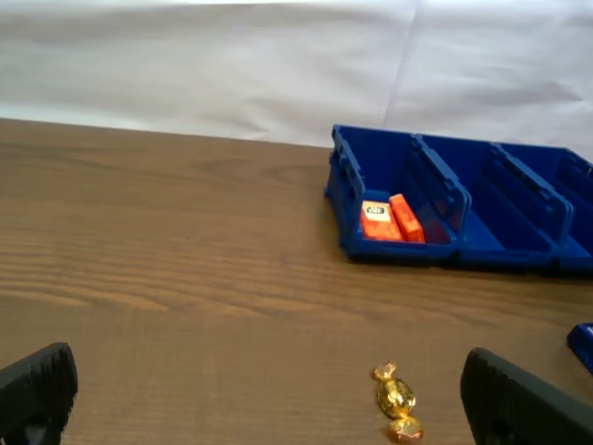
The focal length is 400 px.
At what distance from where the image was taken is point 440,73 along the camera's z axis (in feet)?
1.98

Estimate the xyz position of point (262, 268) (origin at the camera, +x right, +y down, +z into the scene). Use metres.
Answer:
(-0.032, 0.043, 0.374)

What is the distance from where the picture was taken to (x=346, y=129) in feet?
1.62

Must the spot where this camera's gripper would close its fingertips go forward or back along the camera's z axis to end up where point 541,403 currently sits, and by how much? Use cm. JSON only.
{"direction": "back", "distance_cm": 2.6}

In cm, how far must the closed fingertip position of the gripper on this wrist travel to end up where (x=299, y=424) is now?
18.4

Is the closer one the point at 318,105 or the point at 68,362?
the point at 68,362

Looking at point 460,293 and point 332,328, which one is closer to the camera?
point 332,328

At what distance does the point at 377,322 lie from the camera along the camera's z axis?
0.34 meters

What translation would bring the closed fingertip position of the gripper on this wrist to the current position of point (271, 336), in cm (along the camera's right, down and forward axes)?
(-1.2, 5.3, 21.3)

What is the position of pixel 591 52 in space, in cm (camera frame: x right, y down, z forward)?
(42.5, -24.6, 61.4)

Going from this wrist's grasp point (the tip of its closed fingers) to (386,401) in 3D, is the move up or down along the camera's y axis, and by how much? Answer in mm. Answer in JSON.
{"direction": "down", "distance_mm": 85}

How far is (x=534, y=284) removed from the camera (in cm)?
42.3

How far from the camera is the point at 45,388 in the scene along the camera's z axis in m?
0.08

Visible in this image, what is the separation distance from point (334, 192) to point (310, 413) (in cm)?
26.9

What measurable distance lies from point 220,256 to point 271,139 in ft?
0.98

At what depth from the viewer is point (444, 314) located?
363mm

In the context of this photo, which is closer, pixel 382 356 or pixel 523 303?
pixel 382 356

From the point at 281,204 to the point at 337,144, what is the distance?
9.5 cm

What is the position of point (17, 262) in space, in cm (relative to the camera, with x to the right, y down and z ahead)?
(-24.1, 3.5, 32.4)

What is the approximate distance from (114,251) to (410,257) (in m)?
0.28

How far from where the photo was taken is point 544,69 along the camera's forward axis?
618mm

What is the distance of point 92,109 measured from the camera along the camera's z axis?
571mm

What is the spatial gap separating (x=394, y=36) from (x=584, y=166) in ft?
0.94

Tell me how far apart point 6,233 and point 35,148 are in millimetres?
186

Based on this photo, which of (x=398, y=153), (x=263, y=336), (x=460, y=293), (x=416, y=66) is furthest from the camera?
(x=416, y=66)

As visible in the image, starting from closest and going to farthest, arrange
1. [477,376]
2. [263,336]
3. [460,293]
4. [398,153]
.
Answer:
1. [477,376]
2. [263,336]
3. [460,293]
4. [398,153]

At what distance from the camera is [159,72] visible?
1.835ft
